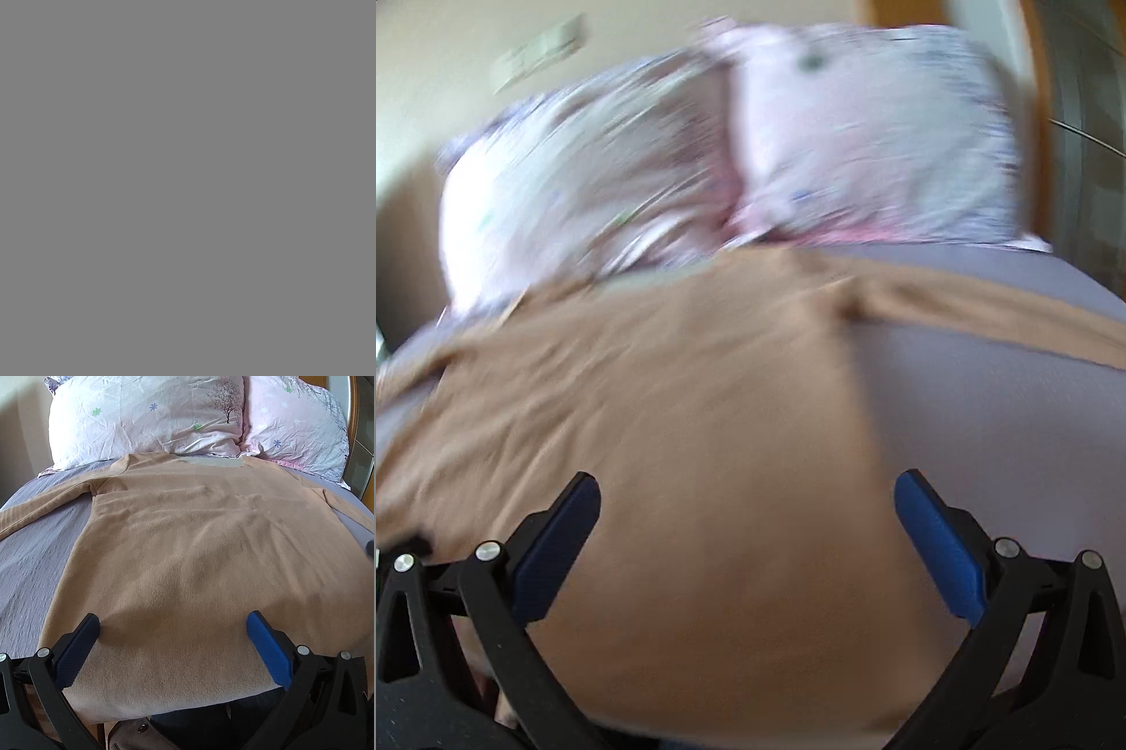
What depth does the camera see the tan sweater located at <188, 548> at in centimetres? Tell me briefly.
Looks like 15.5 centimetres.

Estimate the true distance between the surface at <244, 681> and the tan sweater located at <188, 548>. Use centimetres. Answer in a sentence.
I'd say 11.3 centimetres.

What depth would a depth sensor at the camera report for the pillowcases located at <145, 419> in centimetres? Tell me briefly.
Roughly 29.9 centimetres from the viewpoint.

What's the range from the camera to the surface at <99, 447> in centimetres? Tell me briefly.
Looks like 32.5 centimetres.

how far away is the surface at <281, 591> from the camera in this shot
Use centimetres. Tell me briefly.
Maybe 13.2 centimetres.

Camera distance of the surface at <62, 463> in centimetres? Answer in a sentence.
I'd say 33.9 centimetres.

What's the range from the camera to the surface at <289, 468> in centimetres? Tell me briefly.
Approximately 44.2 centimetres.

